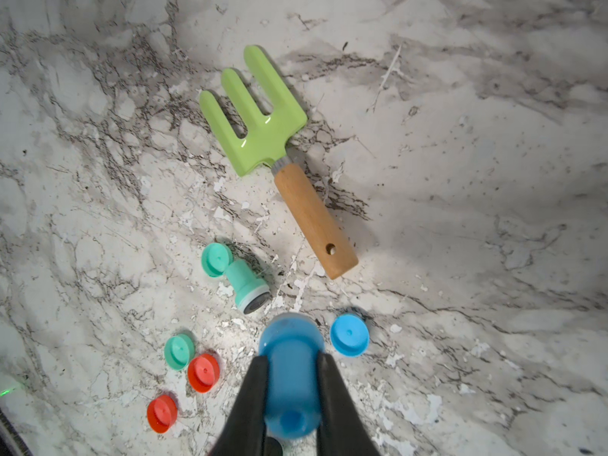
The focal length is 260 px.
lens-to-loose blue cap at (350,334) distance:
7.2 inches
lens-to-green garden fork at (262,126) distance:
8.0 inches
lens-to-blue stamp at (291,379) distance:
3.1 inches
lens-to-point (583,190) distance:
6.3 inches
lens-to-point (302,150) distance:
7.9 inches
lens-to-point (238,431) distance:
2.4 inches
